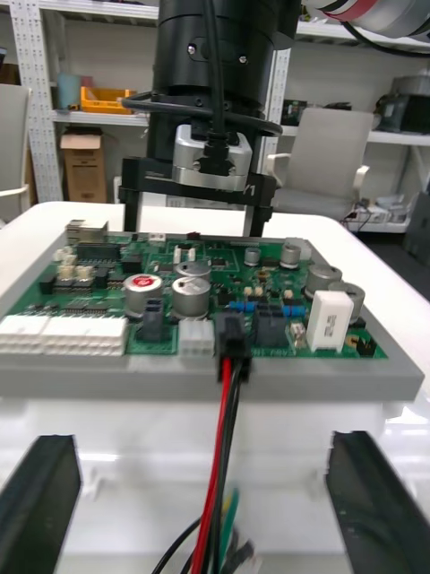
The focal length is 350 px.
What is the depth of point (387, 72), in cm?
255.7
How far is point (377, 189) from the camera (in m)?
2.867
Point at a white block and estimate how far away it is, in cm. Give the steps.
Location: (329, 321)
Opposite edges: (323, 348), (335, 291)
Size in the image = √((335 - 323)² + (348 - 291)²) = 58 px
Physical size ≈ 2.4 cm
Depth = focal length × physical size / size in the image = 350 × 2.4 / 58 = 14.5 cm
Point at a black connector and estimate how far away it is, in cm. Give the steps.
Location: (230, 335)
Opposite edges: (215, 348), (249, 346)
Size in the image = √((249 - 215)² + (348 - 346)²) = 34 px
Physical size ≈ 1.3 cm
Depth = focal length × physical size / size in the image = 350 × 1.3 / 34 = 13.4 cm
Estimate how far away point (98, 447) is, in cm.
15.3
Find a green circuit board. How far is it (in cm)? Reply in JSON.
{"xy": [228, 272], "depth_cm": 21.4}
